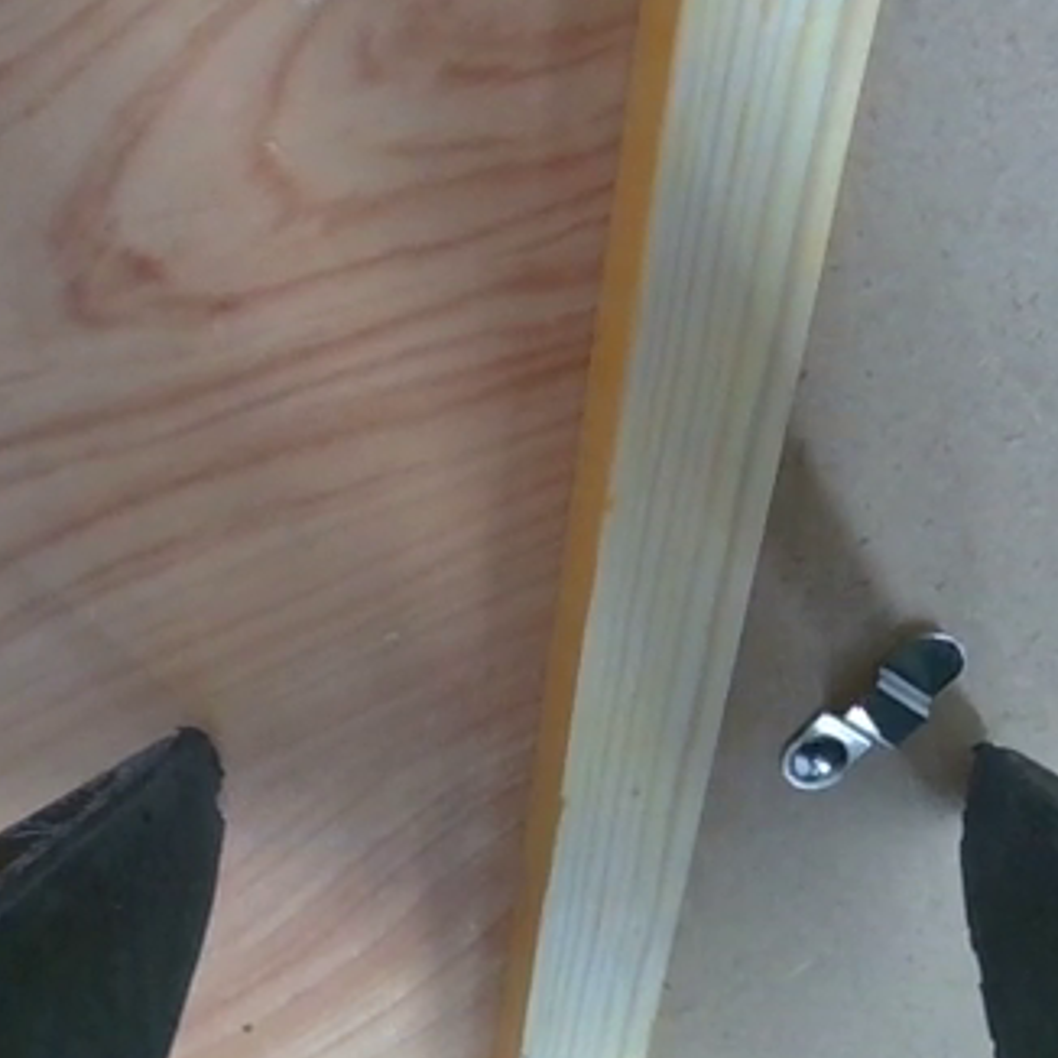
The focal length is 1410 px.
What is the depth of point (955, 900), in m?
0.18
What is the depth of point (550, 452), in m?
0.14
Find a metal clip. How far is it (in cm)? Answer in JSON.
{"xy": [920, 666], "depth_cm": 15.4}
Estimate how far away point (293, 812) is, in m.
0.16
